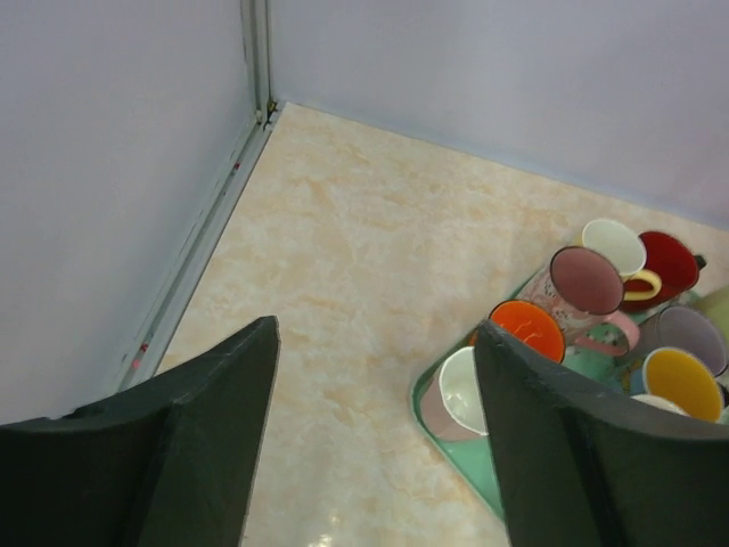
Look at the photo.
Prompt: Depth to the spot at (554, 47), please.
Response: The camera sees the spot at (554, 47) at a depth of 0.57 meters.

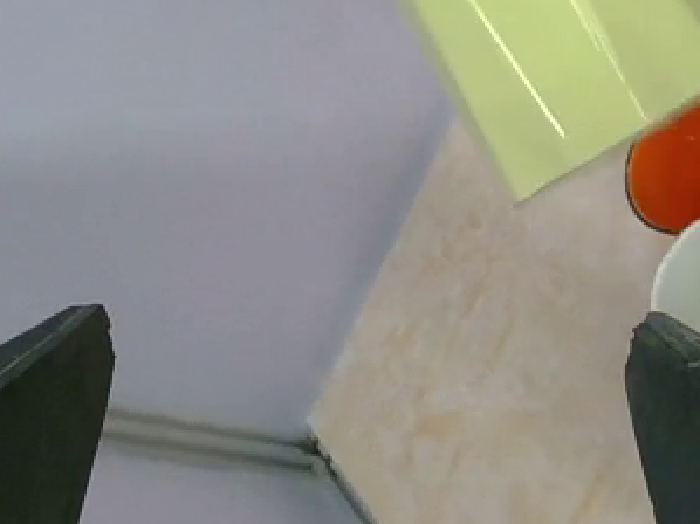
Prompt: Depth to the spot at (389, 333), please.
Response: The camera sees the spot at (389, 333) at a depth of 0.84 meters.

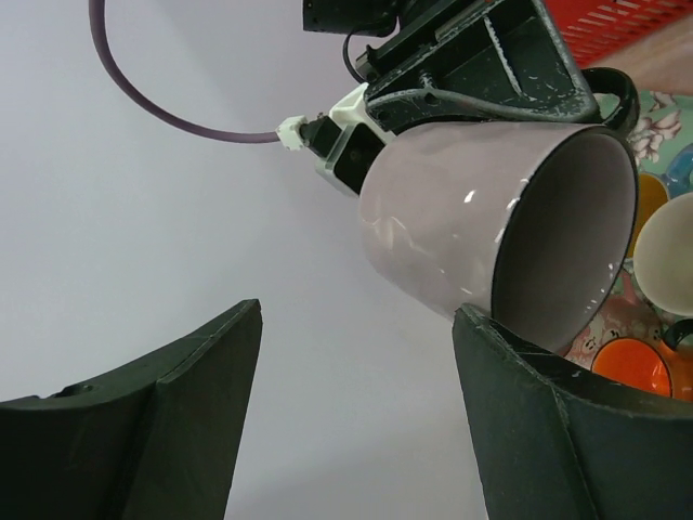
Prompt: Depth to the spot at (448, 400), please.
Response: The camera sees the spot at (448, 400) at a depth of 0.73 meters.

